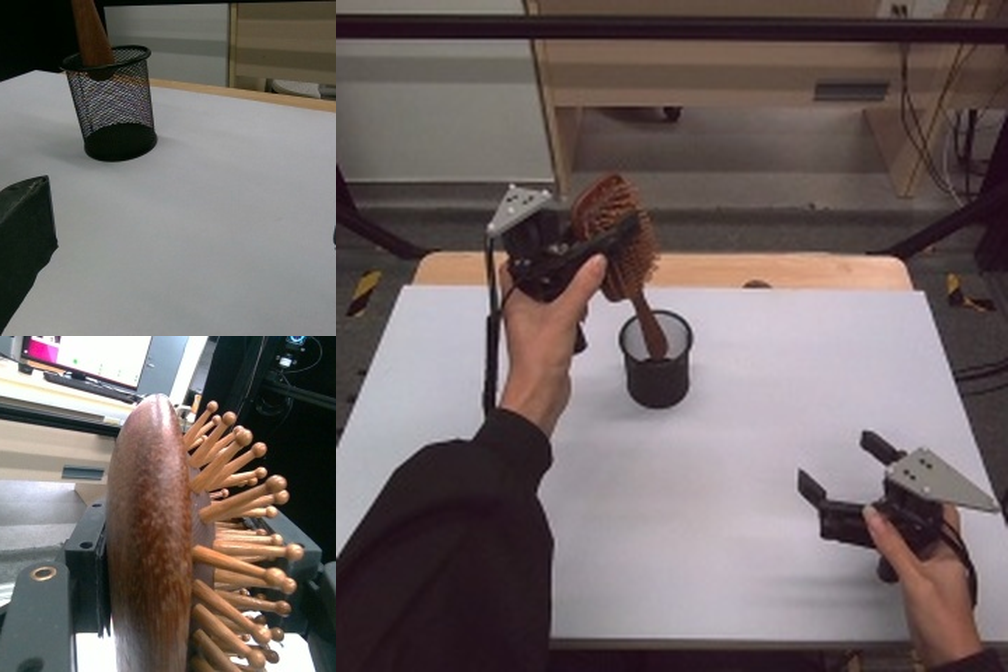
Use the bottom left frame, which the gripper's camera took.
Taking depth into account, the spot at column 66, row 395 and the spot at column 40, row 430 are eighteen centimetres apart.
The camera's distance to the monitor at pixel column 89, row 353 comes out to one hundred forty-eight centimetres.
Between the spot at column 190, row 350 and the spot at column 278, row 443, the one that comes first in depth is the spot at column 278, row 443.
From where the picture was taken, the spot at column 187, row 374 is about five hundred centimetres away.
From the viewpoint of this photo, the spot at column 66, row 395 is one hundred twenty centimetres away.
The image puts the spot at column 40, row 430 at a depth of one hundred twenty-two centimetres.
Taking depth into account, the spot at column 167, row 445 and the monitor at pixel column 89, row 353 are one hundred sixty-four centimetres apart.
